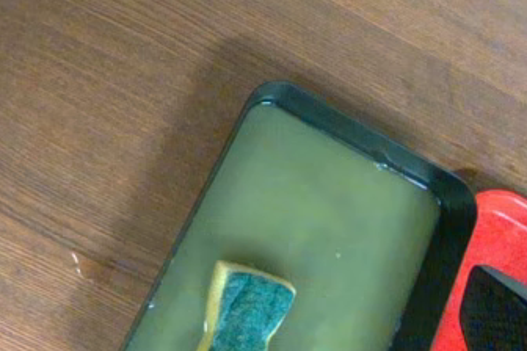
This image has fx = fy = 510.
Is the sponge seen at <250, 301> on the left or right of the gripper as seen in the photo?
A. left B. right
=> B.
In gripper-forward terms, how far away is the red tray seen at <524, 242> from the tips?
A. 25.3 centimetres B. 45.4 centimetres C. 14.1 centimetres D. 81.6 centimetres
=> A.
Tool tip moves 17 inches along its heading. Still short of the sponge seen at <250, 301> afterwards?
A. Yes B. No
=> B.
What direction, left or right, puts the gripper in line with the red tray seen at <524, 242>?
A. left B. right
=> B.
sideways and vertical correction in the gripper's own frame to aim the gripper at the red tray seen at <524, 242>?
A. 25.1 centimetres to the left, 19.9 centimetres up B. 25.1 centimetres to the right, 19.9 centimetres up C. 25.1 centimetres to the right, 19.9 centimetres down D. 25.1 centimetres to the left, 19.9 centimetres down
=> C.
